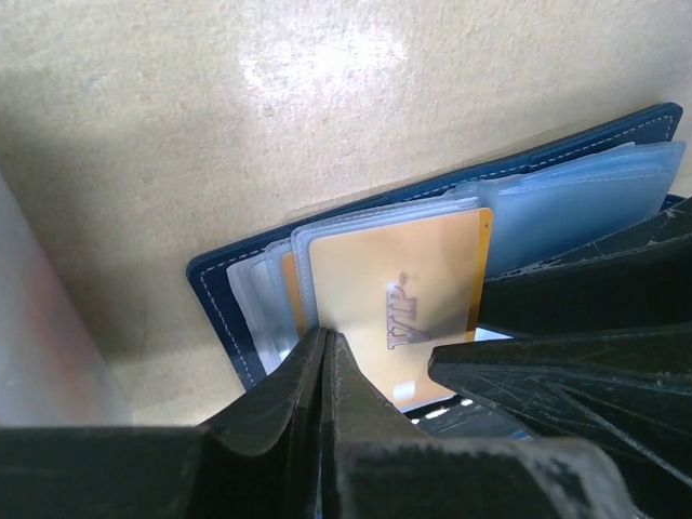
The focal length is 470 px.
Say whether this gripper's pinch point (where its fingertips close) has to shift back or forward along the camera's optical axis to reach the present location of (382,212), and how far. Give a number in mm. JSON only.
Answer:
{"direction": "back", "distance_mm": 19}

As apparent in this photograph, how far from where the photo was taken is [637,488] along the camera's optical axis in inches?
5.06

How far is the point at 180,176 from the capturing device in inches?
4.20

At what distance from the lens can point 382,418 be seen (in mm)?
79

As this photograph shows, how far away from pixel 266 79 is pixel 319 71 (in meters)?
0.012

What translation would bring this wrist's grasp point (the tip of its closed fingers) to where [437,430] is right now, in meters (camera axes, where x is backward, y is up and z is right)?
(-0.091, -0.063, 0.054)

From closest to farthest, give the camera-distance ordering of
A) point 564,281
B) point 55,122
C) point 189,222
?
point 55,122 → point 189,222 → point 564,281

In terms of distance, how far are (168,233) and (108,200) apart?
0.015 metres

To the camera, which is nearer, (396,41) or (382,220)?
(396,41)

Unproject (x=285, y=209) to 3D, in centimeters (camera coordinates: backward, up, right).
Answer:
(-12.2, 1.3, -1.6)

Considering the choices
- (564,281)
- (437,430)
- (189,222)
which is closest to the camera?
(189,222)

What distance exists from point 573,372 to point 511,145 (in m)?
0.066

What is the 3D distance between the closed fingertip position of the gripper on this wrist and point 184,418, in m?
0.060

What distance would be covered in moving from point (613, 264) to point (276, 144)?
0.323 ft

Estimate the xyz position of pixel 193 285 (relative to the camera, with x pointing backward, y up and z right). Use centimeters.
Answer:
(-12.5, -0.7, -4.1)

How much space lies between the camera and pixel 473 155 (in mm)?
133

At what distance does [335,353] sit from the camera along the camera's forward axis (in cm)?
11.8

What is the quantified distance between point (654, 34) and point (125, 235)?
15.2cm

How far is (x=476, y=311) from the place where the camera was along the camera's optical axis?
0.155 meters

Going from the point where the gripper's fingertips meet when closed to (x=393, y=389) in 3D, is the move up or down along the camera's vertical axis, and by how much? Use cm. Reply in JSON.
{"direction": "down", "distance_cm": 2.3}

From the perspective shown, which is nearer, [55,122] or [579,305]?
[55,122]

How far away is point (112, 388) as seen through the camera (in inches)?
5.21

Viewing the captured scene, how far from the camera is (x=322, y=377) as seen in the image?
0.102 meters

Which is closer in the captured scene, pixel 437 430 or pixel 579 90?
pixel 579 90

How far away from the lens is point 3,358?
0.074 meters

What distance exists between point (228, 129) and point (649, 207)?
0.453 feet

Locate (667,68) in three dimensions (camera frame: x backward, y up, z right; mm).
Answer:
(-139, 58, 98)
